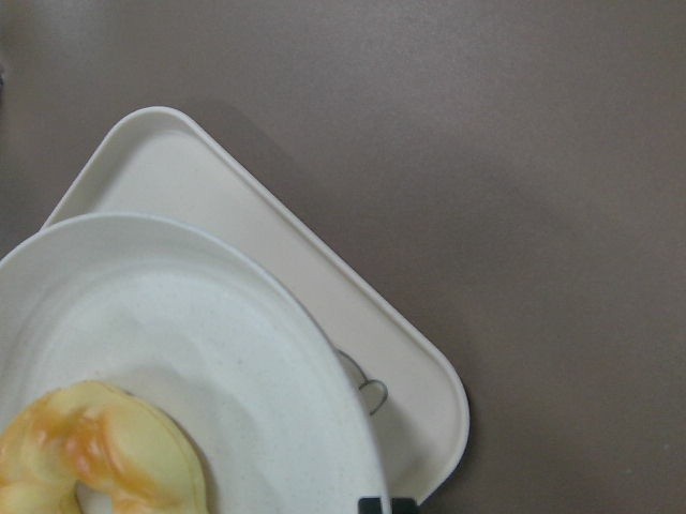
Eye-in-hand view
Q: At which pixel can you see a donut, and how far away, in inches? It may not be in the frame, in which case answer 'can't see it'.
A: [95, 449], 7.2 inches
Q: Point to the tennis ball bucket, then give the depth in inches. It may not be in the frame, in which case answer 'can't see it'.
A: can't see it
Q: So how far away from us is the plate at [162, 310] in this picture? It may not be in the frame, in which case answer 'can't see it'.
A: around 7.9 inches
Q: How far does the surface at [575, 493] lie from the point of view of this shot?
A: around 7.6 inches
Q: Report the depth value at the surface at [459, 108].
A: around 8.3 inches
